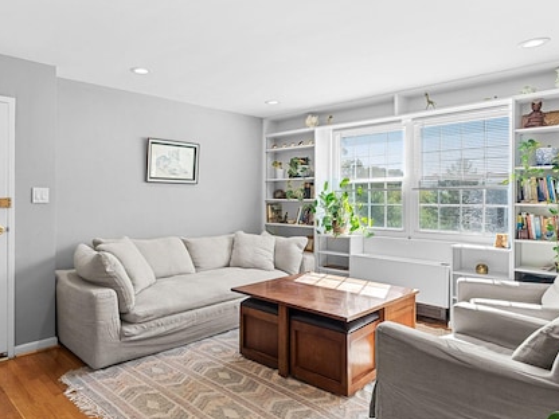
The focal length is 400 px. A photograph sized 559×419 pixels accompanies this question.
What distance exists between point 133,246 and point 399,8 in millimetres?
2772

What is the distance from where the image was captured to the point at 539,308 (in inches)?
104

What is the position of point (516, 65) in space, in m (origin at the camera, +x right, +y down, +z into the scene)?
(1.92, -1.19, 3.54)

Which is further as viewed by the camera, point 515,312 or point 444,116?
point 444,116

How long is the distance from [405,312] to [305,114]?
3.06 metres

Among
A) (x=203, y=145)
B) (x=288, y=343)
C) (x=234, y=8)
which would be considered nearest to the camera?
(x=234, y=8)

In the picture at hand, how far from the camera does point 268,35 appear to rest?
8.89ft

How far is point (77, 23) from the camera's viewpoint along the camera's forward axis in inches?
93.8

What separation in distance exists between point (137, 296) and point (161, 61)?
191 centimetres

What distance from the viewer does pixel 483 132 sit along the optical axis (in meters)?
4.14

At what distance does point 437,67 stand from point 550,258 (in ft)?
6.17

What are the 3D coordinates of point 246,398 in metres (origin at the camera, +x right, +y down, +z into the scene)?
(-0.21, 1.15, 2.49)

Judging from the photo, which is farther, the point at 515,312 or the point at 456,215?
the point at 456,215

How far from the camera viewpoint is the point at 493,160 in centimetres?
409

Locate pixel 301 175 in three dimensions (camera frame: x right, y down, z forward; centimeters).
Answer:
(26, -45, 525)

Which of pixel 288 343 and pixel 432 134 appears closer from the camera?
pixel 288 343

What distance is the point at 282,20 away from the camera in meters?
2.48

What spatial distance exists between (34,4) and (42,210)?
160 cm

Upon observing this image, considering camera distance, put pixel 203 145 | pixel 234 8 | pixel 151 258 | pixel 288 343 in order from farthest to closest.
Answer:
1. pixel 203 145
2. pixel 151 258
3. pixel 288 343
4. pixel 234 8

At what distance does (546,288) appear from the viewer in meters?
2.91

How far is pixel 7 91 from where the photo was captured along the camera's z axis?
2.84 m

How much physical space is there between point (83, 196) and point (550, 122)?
4158 millimetres

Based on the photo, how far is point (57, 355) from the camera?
3.02m
